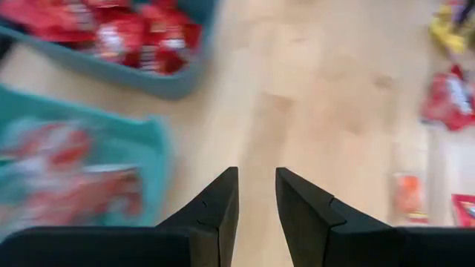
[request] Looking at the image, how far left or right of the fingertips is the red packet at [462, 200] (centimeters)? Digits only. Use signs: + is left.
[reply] -26.5
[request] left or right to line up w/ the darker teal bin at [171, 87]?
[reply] left
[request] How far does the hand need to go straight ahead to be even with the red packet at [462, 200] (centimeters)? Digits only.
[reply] 15.3
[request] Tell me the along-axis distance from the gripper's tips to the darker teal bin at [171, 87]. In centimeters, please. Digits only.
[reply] 14.2
